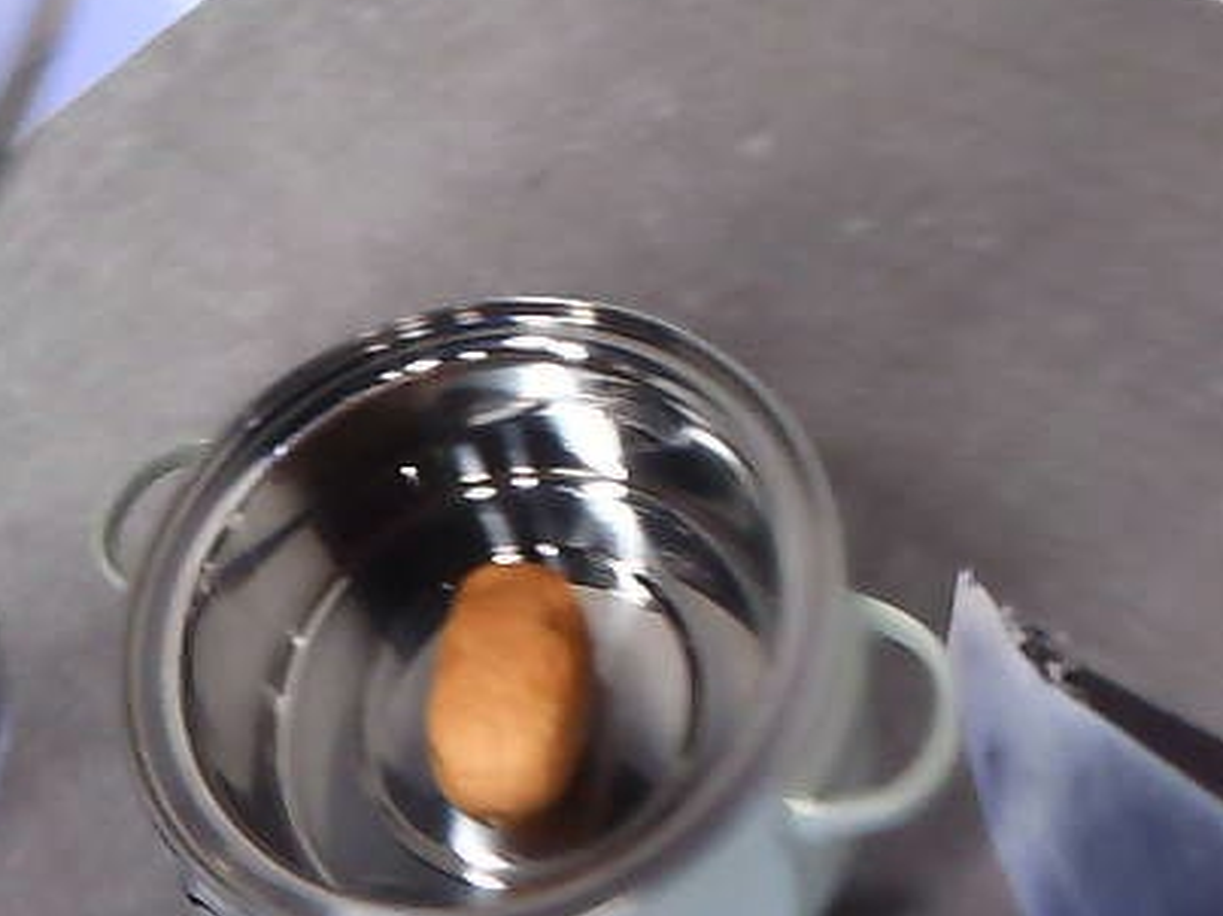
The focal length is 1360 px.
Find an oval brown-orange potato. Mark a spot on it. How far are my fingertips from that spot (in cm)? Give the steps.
Where the fingertips would meet: at (490, 647), depth ≈ 13.4 cm
Oval brown-orange potato: at (508, 693), depth ≈ 44.4 cm
Ahead = object depth - fingertip depth = 44.4 - 13.4 = 31.0 cm
Right of the fingertips ≈ 0.6 cm
Down from the fingertips ≈ 7.5 cm
Total distance = sqrt(ahead^2 + right^2 + down^2) = sqrt(31.0^2 + 0.6^2 + 7.5^2) = 31.9 cm
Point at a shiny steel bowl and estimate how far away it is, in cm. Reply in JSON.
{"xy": [301, 602], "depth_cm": 53.5}
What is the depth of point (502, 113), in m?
0.794
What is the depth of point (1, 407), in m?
0.738
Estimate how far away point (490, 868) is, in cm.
47.9
